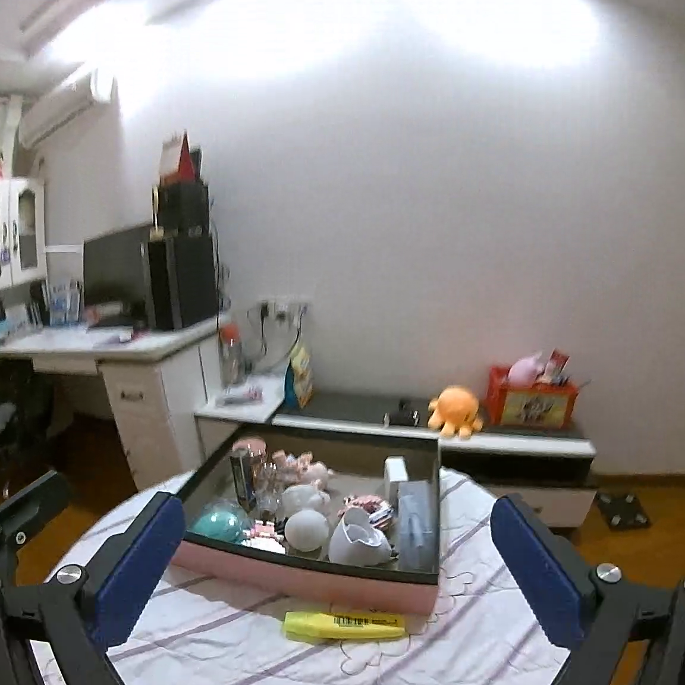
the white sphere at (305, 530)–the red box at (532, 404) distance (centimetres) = 112.5
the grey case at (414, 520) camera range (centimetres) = 33.5
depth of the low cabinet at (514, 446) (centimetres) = 111.1
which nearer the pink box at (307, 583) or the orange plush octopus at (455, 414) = pink box
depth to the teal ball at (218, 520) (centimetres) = 36.3
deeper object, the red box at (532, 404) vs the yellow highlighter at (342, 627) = red box
